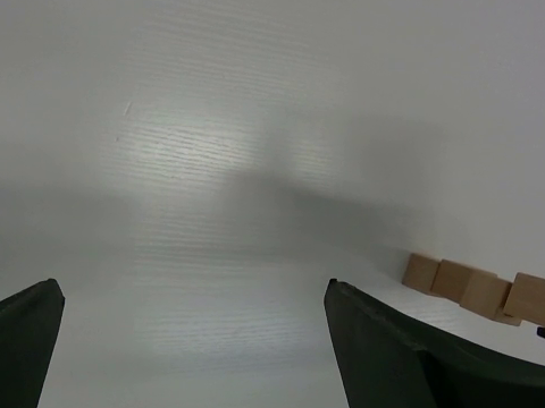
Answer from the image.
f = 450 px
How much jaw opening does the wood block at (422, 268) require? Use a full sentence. To fit around the wood block at (422, 268), the fingers should spread 1.0 in.
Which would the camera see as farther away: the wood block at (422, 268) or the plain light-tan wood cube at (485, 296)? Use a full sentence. Between the wood block at (422, 268) and the plain light-tan wood cube at (485, 296), the greater distance from the camera belongs to the wood block.
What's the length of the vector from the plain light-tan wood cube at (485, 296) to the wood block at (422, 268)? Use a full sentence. The plain light-tan wood cube at (485, 296) and the wood block at (422, 268) are 2.4 in apart.
